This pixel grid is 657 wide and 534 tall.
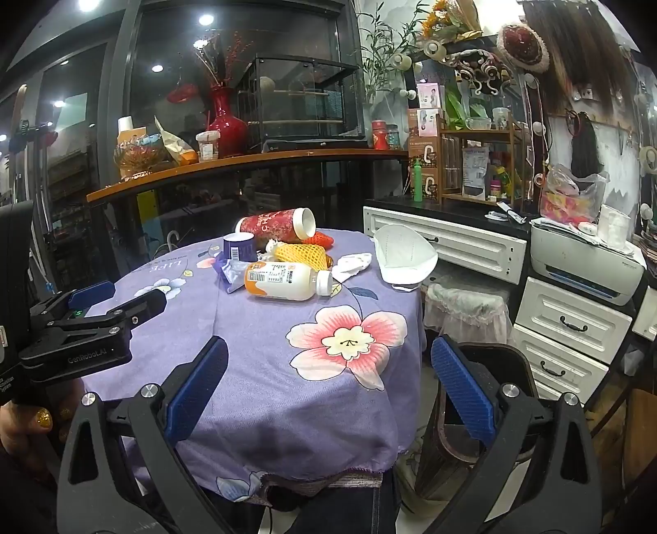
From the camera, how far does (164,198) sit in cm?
136.5

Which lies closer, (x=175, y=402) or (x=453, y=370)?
(x=175, y=402)

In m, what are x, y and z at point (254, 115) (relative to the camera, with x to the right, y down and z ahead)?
(-0.352, -0.709, 1.006)

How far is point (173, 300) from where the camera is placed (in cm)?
41.6

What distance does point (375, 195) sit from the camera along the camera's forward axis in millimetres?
1653

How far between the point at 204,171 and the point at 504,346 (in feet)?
3.456

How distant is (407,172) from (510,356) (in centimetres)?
110.6

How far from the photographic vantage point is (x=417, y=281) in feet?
1.316

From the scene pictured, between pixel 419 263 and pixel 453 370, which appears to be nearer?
pixel 453 370

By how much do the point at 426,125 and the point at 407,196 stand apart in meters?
0.383

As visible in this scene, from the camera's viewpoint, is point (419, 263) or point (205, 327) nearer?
point (205, 327)

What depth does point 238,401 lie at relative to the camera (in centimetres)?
21.3

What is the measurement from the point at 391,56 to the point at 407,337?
145.6 centimetres

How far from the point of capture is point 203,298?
42.0cm

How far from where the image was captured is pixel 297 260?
468mm

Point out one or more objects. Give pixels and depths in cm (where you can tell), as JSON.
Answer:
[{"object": "bottle", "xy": [288, 281], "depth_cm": 38.8}, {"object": "plastic bag", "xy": [464, 306], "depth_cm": 78.2}, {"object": "printer", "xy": [587, 263]}]

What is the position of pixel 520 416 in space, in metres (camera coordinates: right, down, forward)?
(0.058, 0.045, 0.049)

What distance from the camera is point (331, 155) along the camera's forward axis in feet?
3.463
